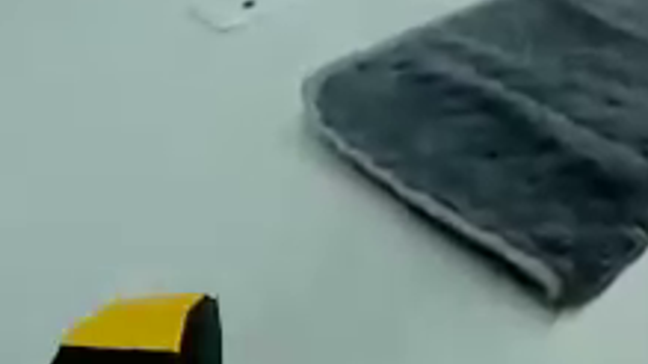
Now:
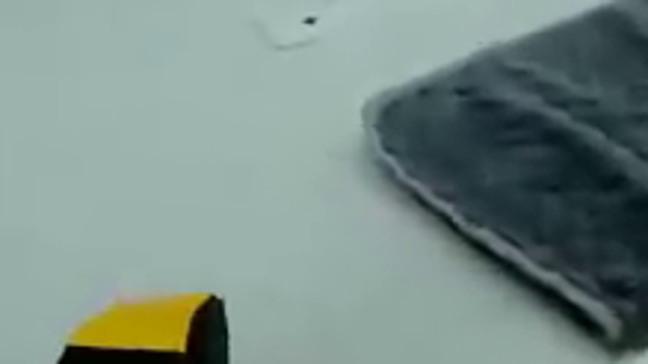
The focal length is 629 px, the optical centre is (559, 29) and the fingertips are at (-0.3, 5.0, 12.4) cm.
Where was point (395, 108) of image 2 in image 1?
[334, 83]
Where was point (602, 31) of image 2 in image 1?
[535, 5]
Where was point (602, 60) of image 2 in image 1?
[535, 33]
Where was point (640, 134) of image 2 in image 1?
[573, 101]
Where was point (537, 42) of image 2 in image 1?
[471, 17]
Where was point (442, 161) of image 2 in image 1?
[381, 132]
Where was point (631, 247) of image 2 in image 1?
[569, 208]
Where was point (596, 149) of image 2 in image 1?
[530, 117]
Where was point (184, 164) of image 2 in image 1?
[134, 149]
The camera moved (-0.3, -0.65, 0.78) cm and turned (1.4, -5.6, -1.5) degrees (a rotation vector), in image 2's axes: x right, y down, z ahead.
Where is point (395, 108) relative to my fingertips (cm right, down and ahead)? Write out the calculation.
In image 1: (334, 83)
Lens distortion: small
With the camera's turn undone = (334, 83) rotated by (-1.4, 5.6, 1.5) degrees = (399, 92)
Shift in y = 92 - 108 = -16 px
Pixels from centre = 92 - 29 = 63 px
Depth = (focal length × move down - pixels from centre × move ahead) / shift = (629 × (-0.65) - 63 × 0.78) / (-16) = (-408.85 - 49.14) / (-16) = -457.99 / (-16) = 28.6 cm
Right of the camera ≈ -7.6 cm
Down from the camera ≈ 3.7 cm
Offset = (right, down, depth) - fingertips = (-7.6, 3.7, 28.6) - (-0.3, 5.0, 12.4) = (-7.3, -1.3, 16.2) cm
Would closing now pinch that exact spot? no
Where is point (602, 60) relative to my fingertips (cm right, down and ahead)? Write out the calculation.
In image 1: (535, 33)
Lens distortion: too large to triangulate
Estimated depth ≈ 35.4 cm
Right of the camera = (x - centre x) × depth / focal length = (602 - 559) × 35.4 / 629 = 2.4 cm
Down from the camera = (y - centre y) × depth / focal length = (60 - 29) × 35.4 / 629 = 1.7 cm
Offset = (right, down, depth) - fingertips = (2.4, 1.7, 35.4) - (-0.3, 5.0, 12.4) = (2.7, -3.3, 23.0) cm
Would closing now pinch that exact spot? no
